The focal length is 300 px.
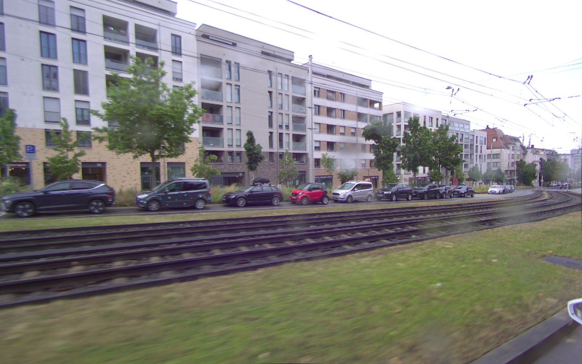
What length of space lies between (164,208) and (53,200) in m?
4.97

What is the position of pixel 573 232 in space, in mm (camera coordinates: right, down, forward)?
(7593, 1248, 8085)

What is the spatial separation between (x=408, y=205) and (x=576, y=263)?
1287 centimetres

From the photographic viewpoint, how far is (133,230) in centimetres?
958

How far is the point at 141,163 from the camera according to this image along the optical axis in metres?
33.5

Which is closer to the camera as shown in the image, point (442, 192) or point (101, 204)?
point (101, 204)

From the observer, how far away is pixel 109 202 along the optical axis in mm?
14895

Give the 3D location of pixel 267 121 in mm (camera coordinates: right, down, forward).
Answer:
(-3862, -8833, 44037)

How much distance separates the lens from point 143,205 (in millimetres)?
15874

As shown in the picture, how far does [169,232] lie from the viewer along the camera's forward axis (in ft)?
30.9

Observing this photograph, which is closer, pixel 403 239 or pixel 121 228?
pixel 403 239

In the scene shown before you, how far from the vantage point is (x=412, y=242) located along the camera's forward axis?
22.7ft

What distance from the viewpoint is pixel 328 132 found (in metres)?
54.9

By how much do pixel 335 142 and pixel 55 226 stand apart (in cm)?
4793

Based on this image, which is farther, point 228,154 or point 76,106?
point 228,154

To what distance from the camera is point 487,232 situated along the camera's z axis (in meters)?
7.88

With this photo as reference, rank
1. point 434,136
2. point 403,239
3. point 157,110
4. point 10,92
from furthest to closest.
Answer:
point 434,136 → point 10,92 → point 157,110 → point 403,239

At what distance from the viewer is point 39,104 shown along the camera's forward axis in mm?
27588

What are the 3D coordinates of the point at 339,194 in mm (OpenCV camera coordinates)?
(3705, 806, 24204)

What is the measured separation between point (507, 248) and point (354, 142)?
172 ft

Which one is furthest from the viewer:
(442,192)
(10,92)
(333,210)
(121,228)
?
(442,192)

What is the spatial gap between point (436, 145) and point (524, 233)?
111 ft

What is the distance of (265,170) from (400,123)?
38830mm
